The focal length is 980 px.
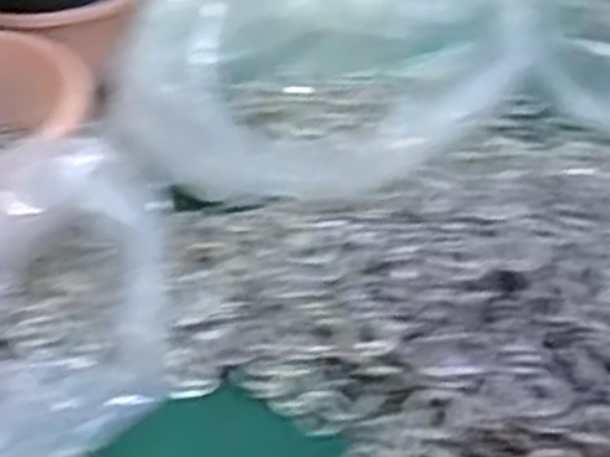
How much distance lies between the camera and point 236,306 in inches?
19.95

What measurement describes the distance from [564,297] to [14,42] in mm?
355

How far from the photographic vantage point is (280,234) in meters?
0.513

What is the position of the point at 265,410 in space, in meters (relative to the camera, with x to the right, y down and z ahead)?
(-0.020, 0.087, 0.482)

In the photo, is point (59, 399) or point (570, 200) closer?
point (59, 399)

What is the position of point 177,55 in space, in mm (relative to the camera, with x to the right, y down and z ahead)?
(-65, -88, 488)

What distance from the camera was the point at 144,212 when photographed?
48.3cm

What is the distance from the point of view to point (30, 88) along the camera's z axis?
1.949 ft

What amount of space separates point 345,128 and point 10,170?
0.219 meters

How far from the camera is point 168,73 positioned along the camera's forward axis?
0.490 meters

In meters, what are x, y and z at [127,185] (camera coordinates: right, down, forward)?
(-0.088, -0.021, 0.479)

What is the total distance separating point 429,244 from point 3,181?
0.207 metres

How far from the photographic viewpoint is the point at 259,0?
57.6 centimetres

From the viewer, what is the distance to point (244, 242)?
20.82 inches

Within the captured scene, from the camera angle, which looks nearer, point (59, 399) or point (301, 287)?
point (59, 399)

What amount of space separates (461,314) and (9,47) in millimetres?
317

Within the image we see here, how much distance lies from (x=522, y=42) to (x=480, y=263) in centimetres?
13.4

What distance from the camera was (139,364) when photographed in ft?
1.592

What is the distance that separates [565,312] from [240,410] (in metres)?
0.161

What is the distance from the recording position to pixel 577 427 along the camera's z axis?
16.59 inches
